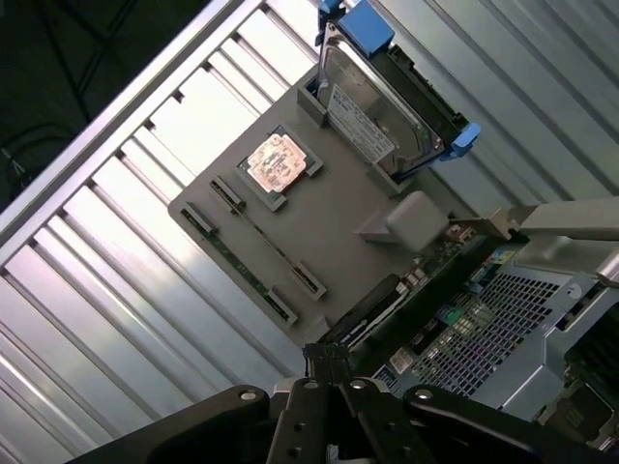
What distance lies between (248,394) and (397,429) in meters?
0.04

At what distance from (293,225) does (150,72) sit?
20.2 centimetres

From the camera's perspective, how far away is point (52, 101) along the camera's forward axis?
1.15 metres

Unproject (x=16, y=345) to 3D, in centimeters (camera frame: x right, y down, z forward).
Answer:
(-28.1, 10.5, 36.3)

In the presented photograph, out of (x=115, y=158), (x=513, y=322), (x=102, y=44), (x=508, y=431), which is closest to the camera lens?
(x=508, y=431)

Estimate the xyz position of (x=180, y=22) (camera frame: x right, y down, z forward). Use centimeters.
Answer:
(-38.2, -64.0, 112.7)

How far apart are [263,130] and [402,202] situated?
0.588ft

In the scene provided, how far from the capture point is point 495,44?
1.219 feet

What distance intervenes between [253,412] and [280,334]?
0.904ft

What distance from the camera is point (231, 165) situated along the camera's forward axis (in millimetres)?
357

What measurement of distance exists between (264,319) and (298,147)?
165 millimetres

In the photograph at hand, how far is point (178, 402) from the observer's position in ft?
1.20

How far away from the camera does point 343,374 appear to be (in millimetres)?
121

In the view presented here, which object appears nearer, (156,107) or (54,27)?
(156,107)

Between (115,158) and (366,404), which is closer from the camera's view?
(366,404)

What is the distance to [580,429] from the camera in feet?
1.16

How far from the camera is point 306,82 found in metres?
0.32

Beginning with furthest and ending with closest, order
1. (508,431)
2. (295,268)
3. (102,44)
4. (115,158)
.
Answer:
1. (102,44)
2. (115,158)
3. (295,268)
4. (508,431)

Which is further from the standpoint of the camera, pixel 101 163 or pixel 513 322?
pixel 101 163

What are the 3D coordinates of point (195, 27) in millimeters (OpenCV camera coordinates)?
(-108, -201, 362)

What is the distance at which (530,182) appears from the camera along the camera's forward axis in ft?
1.23

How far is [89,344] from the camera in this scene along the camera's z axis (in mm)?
364

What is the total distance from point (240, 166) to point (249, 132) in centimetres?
3.6
